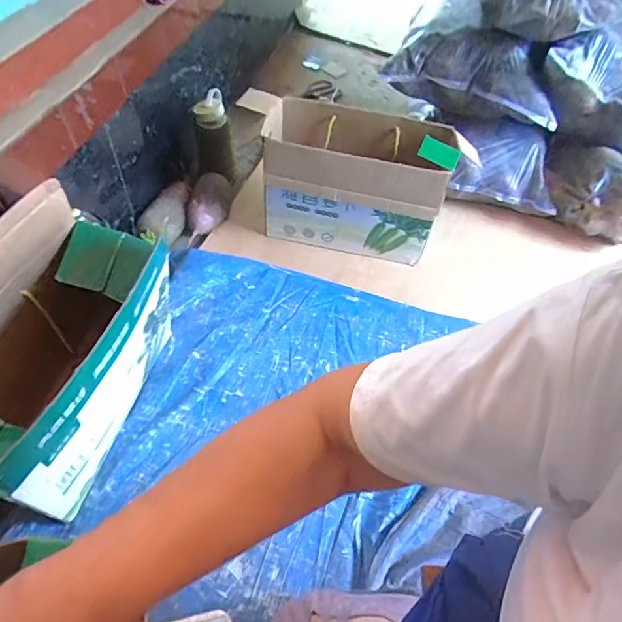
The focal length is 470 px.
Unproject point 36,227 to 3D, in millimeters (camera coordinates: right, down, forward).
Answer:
(-337, -102, 576)

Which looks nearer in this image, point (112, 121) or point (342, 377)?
point (342, 377)

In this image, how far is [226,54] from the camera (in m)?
1.045

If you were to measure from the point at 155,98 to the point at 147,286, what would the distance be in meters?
0.474

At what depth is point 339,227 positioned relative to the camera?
38.27 inches

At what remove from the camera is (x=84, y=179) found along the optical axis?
760 millimetres

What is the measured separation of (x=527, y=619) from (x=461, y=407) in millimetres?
113

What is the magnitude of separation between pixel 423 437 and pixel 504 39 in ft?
2.756

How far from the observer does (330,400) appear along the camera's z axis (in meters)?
0.314

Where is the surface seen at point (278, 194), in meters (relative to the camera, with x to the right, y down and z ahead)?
(-0.063, -0.226, 0.911)

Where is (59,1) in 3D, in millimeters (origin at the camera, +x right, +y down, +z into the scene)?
(-344, -422, 640)

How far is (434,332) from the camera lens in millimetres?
951

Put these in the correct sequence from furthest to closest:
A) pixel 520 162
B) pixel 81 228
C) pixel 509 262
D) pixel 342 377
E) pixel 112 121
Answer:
pixel 509 262
pixel 520 162
pixel 112 121
pixel 81 228
pixel 342 377

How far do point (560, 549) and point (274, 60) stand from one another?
1.251 m

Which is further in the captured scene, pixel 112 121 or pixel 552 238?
pixel 552 238

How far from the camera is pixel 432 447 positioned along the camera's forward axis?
0.799ft

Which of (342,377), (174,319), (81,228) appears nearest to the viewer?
(342,377)

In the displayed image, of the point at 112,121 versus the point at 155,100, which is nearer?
the point at 112,121

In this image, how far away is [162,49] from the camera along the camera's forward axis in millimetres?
814

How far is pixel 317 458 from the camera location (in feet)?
0.979

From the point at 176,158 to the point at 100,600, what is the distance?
0.905 meters

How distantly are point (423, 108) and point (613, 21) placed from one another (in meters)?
0.401

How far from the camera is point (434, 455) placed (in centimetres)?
24.6
